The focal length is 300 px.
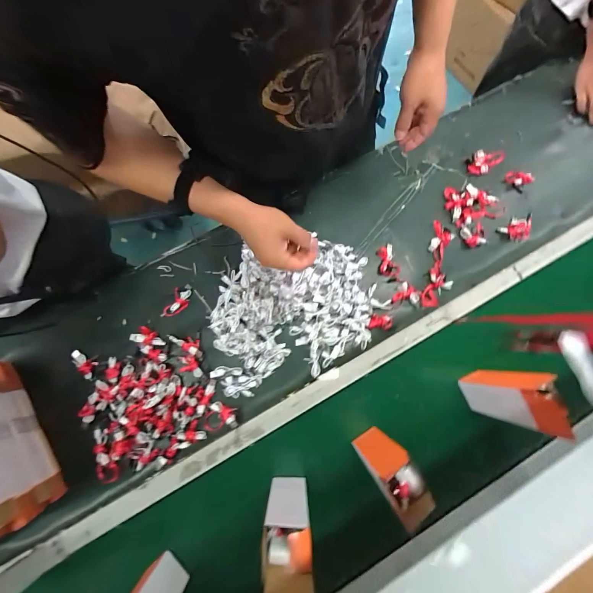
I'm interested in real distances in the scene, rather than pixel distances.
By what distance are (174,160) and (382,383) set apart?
2.201 ft

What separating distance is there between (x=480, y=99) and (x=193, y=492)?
1196 millimetres

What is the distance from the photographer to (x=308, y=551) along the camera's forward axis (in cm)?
40.6

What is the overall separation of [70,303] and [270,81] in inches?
22.12

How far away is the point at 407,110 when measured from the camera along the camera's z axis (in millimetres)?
490

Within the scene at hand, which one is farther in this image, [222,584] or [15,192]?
[222,584]

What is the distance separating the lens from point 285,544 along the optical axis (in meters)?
0.41

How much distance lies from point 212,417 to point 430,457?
47.0 centimetres

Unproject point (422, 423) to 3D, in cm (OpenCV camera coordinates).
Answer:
(29.2, 29.3, 68.5)

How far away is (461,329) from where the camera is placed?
736mm

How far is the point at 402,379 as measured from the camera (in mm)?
755

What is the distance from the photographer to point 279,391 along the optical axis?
615mm

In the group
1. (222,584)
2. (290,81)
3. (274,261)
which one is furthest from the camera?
(222,584)

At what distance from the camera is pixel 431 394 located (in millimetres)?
709

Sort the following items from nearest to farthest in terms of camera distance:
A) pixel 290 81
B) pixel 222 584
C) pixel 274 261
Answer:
pixel 290 81 → pixel 274 261 → pixel 222 584

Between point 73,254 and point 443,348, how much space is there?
2.742ft

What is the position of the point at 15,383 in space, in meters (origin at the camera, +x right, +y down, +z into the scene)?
(-0.547, 0.170, 0.577)

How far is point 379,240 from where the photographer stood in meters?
0.69

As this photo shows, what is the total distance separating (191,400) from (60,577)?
35.1cm

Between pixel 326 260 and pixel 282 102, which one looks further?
pixel 326 260

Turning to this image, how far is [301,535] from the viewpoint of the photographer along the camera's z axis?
0.41 metres

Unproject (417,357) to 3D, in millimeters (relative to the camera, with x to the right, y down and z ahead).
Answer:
(313, 157, 764)

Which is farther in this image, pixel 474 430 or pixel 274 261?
pixel 474 430
